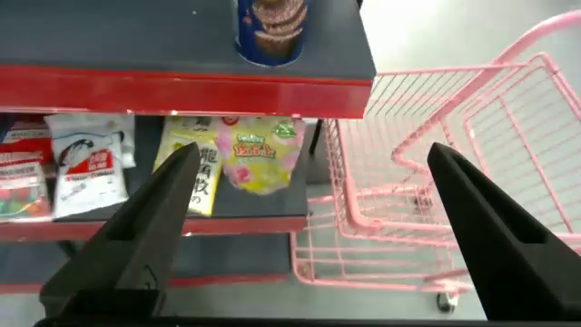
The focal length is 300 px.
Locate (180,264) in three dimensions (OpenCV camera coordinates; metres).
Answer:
(-0.344, 0.314, 0.943)

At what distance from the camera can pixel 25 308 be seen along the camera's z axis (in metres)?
0.91

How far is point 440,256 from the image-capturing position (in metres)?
1.17

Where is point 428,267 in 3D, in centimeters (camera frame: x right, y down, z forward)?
(52.9, 38.9, 113.5)

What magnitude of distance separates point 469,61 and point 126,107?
2182 millimetres

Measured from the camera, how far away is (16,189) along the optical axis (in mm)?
582

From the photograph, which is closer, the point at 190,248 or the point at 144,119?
the point at 144,119

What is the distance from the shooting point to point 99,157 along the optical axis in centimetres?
60.8

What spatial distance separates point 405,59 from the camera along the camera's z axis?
72.97 inches

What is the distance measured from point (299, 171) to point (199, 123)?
265 mm

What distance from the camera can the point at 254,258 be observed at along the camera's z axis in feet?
3.20

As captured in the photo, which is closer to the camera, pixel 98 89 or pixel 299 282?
pixel 98 89

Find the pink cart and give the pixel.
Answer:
[414, 226]

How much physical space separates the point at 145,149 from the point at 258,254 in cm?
50.3

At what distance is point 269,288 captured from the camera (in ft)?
3.44

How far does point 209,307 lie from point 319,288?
38.2 centimetres

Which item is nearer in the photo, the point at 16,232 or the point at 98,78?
the point at 98,78

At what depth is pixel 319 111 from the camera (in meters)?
0.29
